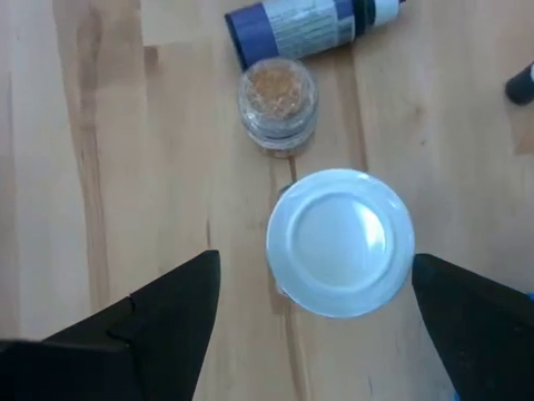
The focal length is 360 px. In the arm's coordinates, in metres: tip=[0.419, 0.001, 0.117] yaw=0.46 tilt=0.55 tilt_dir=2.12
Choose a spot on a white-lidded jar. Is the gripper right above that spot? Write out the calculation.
White-lidded jar: pixel (339, 242)
Where the gripper would land: (318, 266)
Error right in the picture ≈ 0.007 m
Error up in the picture ≈ 0.008 m
Picture right, in the arm's axes = (cos(yaw), sin(yaw)) = (cos(0.46), sin(0.46)) = (0.896, 0.444)
Picture up, in the arm's axes = (-sin(yaw), cos(yaw)) = (-0.444, 0.896)
Move = error right · picture right + error up · picture up = 0.007 · (0.896, 0.444) + 0.008 · (-0.444, 0.896) = (0.003, 0.010) m
Target = tip + move = (0.419, 0.001) + (0.003, 0.010) = (0.422, 0.011) m
Distance to move = √(0.003² + 0.010²) = 0.010 m
Lined up (within 0.02 m)? 0.010 < 0.02, so yes
